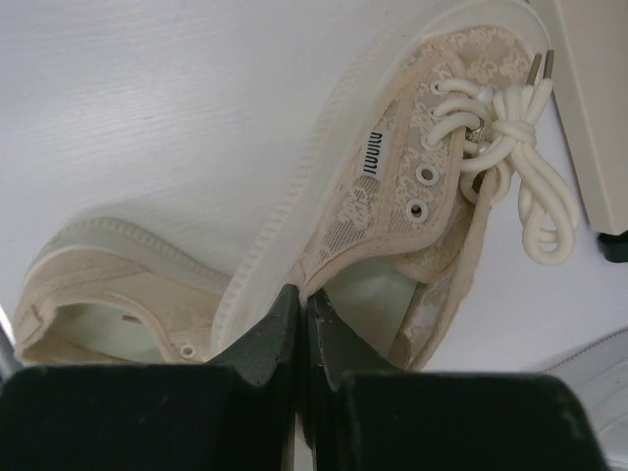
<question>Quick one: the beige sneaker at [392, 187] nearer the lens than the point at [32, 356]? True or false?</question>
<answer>true</answer>
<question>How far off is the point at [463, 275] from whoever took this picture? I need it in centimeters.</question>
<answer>It's about 14.3 cm away.</answer>
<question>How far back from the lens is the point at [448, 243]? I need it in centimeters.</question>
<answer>It's 14.8 cm away.</answer>
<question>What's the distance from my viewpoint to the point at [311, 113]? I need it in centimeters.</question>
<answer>Estimated at 26.8 cm.</answer>
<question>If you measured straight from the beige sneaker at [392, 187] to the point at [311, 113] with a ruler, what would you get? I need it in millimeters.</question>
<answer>Close to 148 mm.</answer>
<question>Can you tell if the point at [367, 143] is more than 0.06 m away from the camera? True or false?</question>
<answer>true</answer>
